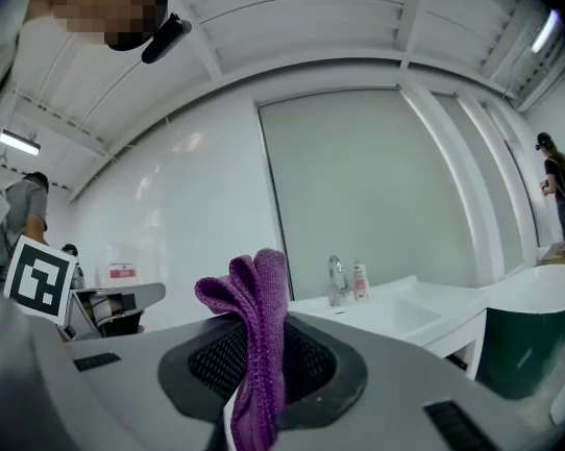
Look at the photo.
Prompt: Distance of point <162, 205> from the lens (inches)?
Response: 43.2

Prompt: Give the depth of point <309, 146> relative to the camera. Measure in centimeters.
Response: 117.9

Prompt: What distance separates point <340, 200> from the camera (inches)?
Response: 41.7

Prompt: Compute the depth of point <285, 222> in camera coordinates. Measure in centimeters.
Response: 108.3

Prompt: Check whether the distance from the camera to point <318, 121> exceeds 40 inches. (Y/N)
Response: Y

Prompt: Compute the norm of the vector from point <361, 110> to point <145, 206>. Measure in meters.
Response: 2.123

